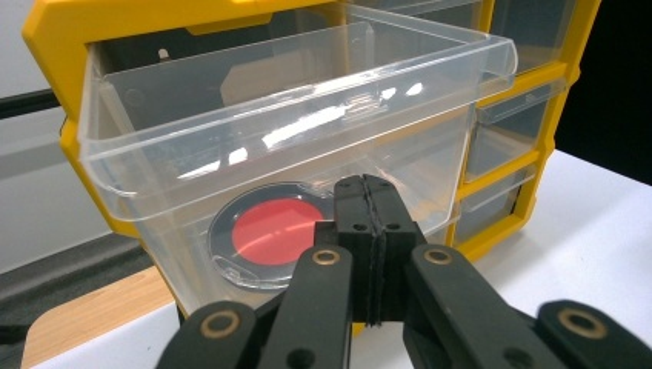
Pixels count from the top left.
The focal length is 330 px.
Q: Find which of point (580, 231) and point (548, 79) lies farther from the camera.
A: point (580, 231)
Q: Which is nearest the camera out of point (634, 325) and point (608, 113)?
A: point (634, 325)
Q: Tell me which of point (594, 239) and point (545, 109) is more distant from the lens.
A: point (594, 239)
Q: What's the range from the camera to point (97, 254), in cm? A rough figure will do.
A: 134
Q: Measure the straight-line distance from point (97, 254) to point (608, 113). (in cm) A rough figure will do.
A: 180
